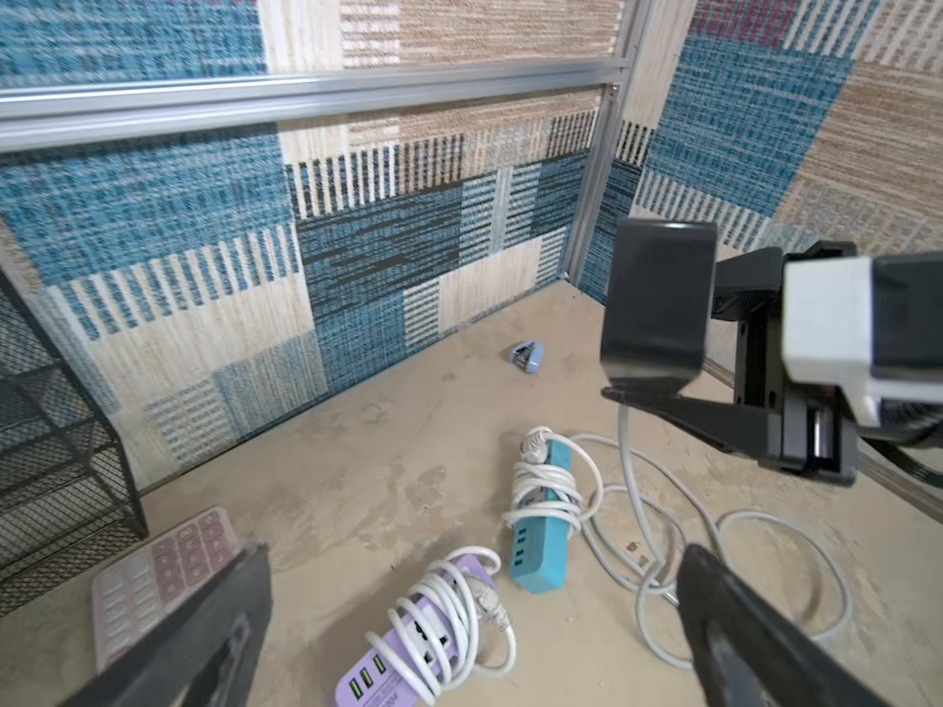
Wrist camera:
Prompt: up or down, gripper frame, gripper line to the power strip seen at 370,685, how far
No need to be exact.
Response: Approximately 0.28 meters down.

Prompt: Does the power strip seen at 370,685 appear on the right-hand side relative to the gripper?
Response: no

Prompt: From the camera, how far is the power strip seen at 370,685? No need to be exact.
Response: 0.31 meters.

